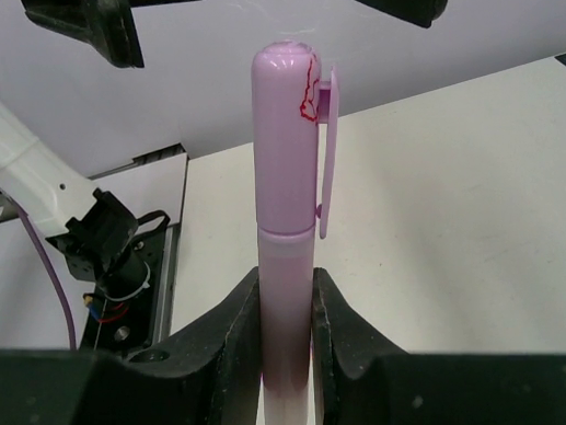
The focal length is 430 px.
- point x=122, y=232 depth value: 0.514 m
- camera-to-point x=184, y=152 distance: 0.840 m
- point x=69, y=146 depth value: 0.815 m
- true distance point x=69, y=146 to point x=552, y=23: 0.888 m
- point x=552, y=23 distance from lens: 0.720 m
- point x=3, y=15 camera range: 0.661 m
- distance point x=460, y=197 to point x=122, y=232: 0.422 m
